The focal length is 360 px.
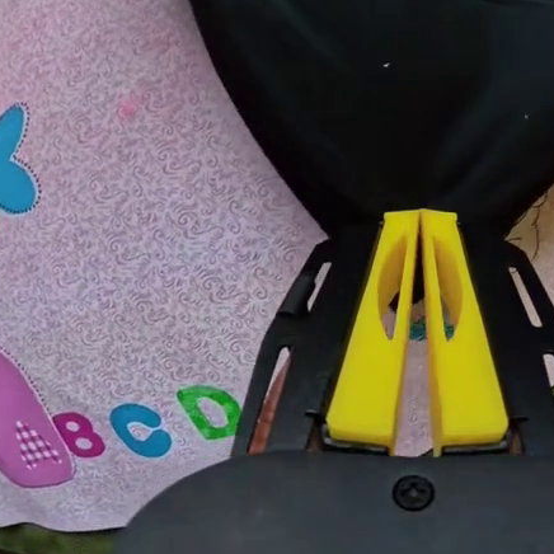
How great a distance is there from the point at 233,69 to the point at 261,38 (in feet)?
0.066

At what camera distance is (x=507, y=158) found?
13.5 centimetres

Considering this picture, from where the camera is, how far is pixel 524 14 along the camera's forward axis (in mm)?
119

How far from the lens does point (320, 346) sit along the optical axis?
81 millimetres

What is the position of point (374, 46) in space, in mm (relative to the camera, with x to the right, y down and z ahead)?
(37, -103, 135)

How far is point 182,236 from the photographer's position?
7.70 inches

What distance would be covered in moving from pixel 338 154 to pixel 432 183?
47 millimetres

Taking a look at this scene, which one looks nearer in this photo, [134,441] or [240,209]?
[240,209]

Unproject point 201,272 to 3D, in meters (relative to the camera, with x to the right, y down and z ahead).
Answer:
(-0.041, -0.002, 0.198)

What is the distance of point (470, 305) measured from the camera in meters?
0.078

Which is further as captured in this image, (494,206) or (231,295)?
(231,295)

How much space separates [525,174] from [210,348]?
0.627 ft

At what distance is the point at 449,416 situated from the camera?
0.062 m

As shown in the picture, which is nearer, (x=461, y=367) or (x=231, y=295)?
(x=461, y=367)

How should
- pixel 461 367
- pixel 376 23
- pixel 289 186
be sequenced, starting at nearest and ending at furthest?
1. pixel 461 367
2. pixel 376 23
3. pixel 289 186

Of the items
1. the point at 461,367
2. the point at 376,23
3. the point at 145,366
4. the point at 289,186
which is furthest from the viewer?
the point at 145,366

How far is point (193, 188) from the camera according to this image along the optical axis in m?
0.190

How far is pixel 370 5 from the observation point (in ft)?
0.421

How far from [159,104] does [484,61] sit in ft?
0.569

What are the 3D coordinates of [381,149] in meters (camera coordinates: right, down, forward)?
(0.045, -0.058, 0.150)

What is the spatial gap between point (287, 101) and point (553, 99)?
13.1cm

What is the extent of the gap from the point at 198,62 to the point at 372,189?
0.393ft

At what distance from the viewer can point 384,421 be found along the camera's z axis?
65 mm
